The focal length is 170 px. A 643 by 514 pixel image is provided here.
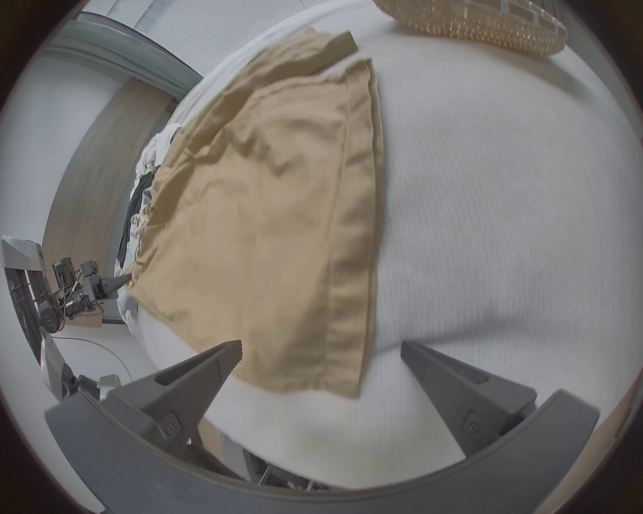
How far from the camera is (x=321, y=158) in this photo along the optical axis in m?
0.108

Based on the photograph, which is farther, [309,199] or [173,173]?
[173,173]

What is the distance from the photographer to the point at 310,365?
9.1 cm

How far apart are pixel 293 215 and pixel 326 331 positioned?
0.074 m

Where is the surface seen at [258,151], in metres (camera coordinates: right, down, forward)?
(-0.057, -0.098, 0.139)

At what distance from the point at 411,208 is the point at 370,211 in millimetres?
21

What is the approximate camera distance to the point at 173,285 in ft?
0.628

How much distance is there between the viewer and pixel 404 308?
7.4cm

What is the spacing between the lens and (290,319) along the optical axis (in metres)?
0.101

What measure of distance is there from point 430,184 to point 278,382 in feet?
0.485

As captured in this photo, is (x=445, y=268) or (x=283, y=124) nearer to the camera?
(x=445, y=268)

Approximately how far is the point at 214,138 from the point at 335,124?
0.184 meters

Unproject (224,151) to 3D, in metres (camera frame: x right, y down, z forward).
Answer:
(-0.118, -0.130, 0.174)

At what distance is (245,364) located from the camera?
0.366ft

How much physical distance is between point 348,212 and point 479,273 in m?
0.070

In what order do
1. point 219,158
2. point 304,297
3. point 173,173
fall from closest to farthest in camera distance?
point 304,297 < point 219,158 < point 173,173

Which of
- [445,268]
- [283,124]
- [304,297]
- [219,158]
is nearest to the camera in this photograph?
[445,268]

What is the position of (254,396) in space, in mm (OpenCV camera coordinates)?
(-51, 106, 105)

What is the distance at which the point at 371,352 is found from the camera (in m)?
0.078

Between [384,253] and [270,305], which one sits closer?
[384,253]

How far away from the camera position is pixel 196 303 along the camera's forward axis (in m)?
0.156

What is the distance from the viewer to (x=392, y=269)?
79 mm

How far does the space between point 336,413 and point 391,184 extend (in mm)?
133
